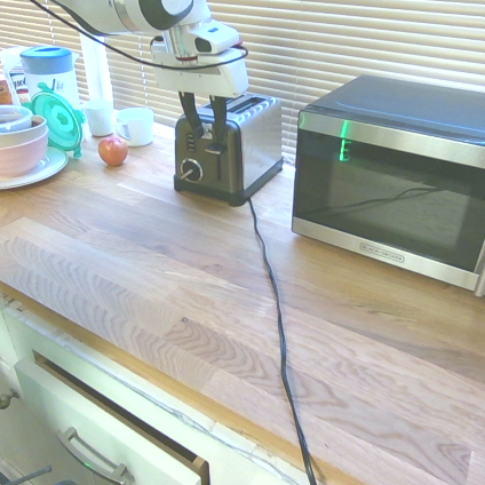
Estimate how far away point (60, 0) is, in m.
0.641
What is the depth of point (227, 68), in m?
0.733
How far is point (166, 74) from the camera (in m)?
0.835
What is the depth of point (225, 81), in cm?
75.8
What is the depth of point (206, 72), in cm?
77.3
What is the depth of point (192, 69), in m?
0.790
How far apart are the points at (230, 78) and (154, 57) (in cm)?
17.5
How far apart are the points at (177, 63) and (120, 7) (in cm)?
17.7
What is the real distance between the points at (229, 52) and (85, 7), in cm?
22.2
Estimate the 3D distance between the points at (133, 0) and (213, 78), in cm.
18.9
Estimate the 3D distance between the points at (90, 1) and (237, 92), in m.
0.254
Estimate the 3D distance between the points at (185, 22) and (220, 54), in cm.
7.6
